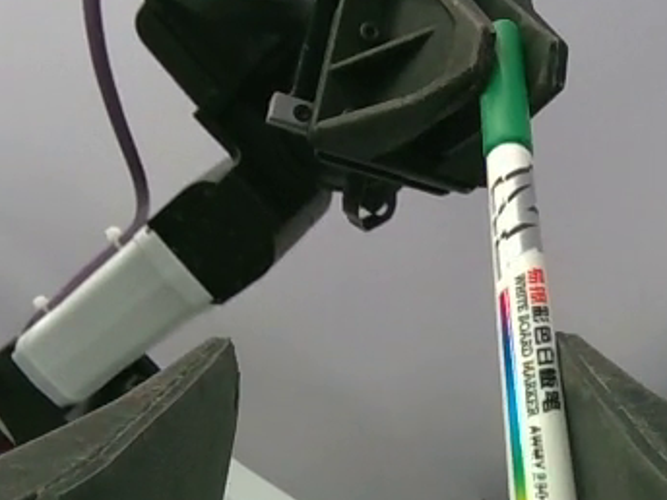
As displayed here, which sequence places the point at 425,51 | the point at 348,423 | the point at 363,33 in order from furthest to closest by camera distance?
the point at 348,423 → the point at 363,33 → the point at 425,51

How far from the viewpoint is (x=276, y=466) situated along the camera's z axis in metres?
0.81

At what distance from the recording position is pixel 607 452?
0.09m

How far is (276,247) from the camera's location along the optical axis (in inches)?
15.48

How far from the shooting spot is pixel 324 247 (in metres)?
0.77

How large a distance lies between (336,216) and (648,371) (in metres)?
0.37

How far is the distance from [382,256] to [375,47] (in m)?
0.53

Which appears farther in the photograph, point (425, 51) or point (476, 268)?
point (476, 268)

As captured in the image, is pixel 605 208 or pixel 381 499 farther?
pixel 381 499

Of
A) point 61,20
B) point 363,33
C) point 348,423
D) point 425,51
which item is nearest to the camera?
point 425,51

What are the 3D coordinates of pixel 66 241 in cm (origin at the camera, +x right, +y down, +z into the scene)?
(-25.6, -0.8, 77.0)

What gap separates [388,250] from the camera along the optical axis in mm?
765

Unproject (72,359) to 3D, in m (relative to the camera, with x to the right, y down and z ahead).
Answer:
(-0.152, 0.064, 0.465)

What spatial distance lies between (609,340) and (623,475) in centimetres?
74.0

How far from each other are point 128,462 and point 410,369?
2.327ft

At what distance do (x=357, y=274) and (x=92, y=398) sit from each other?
13.22 inches

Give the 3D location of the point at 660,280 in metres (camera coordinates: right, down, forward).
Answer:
(0.342, 0.031, 0.764)

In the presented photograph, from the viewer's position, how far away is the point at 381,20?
0.25 metres

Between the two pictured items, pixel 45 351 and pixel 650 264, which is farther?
pixel 650 264

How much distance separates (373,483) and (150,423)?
74.8cm

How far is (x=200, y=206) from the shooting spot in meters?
0.39

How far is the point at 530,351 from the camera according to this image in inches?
4.99

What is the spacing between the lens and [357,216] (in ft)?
1.17
